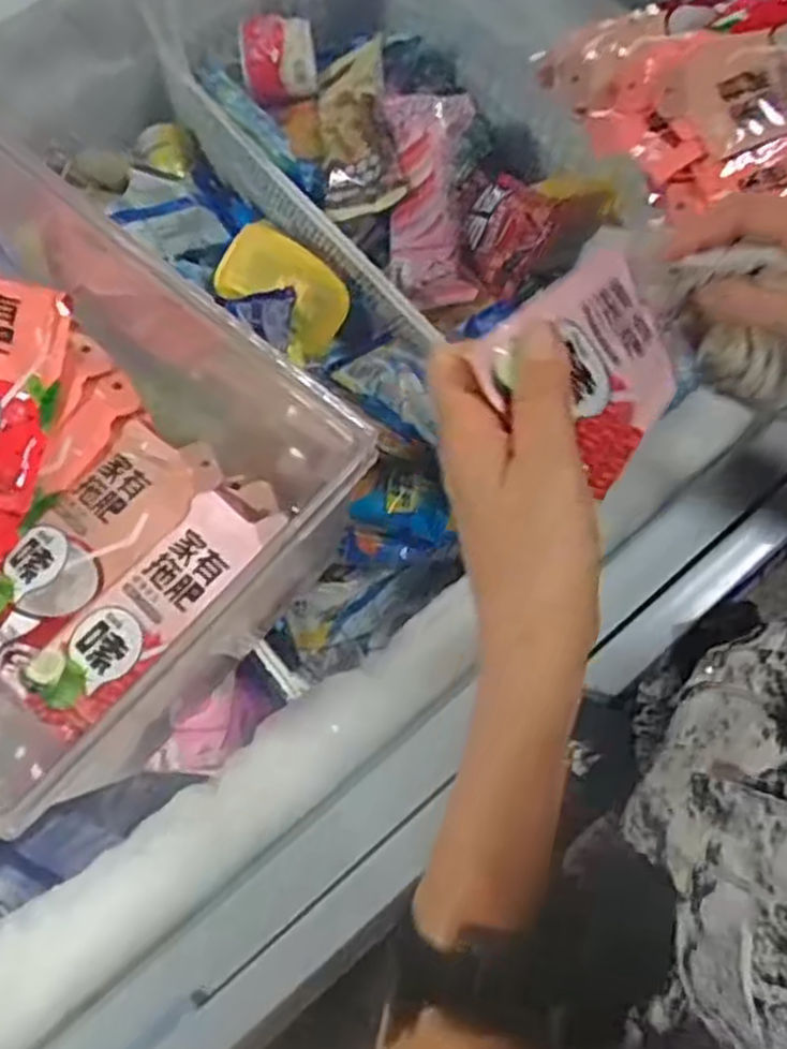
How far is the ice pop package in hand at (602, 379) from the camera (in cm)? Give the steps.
Edges: (491, 406), (655, 264)
Actual size ≈ 8.9 cm
Apparent size = √((655 - 491)² + (406 - 264)²) = 217 px
Focal length ≈ 830 px
Distance from the camera = focal length · actual size / apparent size = 830 · 8.9 / 217 = 34.0 cm
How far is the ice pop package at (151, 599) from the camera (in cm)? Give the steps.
Edges: (57, 729), (276, 513)
Actual size ≈ 15.8 cm
Apparent size = √((276 - 57)² + (729 - 513)²) = 308 px
Distance from the camera = focal length · actual size / apparent size = 830 · 15.8 / 308 = 42.6 cm
